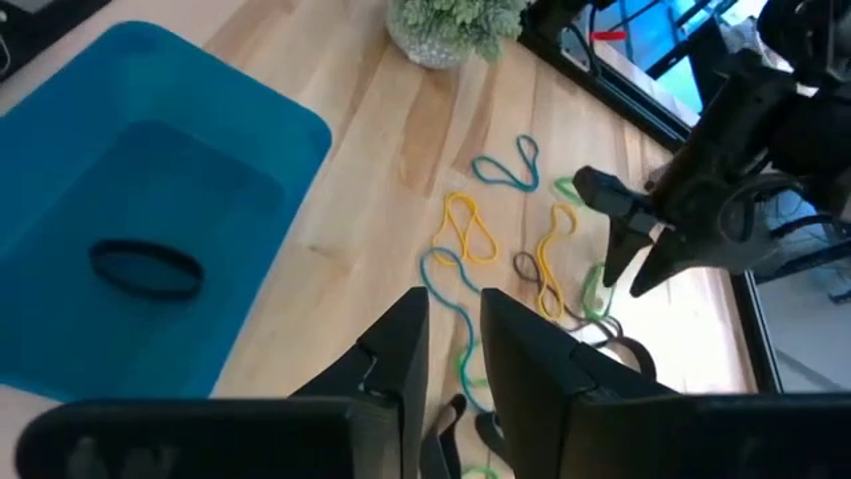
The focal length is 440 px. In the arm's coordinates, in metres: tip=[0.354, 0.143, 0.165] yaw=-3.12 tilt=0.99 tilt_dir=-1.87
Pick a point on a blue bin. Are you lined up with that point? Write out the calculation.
Blue bin: at (161, 153)
Going straight down, the gripper lands at: (306, 419)
Gap right in the image ~ -0.116 m
Gap up in the image ~ 0.149 m
Image right, in the arm's axes = (cos(yaw), sin(yaw)) = (cos(-3.12), sin(-3.12)) = (-1.000, -0.022)
Image up, in the arm's axes = (-sin(yaw), cos(yaw)) = (0.022, -1.000)
Move = gap right * image right + gap up * image up = -0.116 * (-1.000, -0.022) + 0.149 * (0.022, -1.000) = (0.119, -0.146) m
New position = tip + move = (0.354, 0.143) + (0.119, -0.146) = (0.473, -0.003) m
Distance to move = sqrt(0.119**2 + (-0.146)**2) = 0.188 m
Lined up (within 0.02 m)? 0.188 >= 0.02, so no
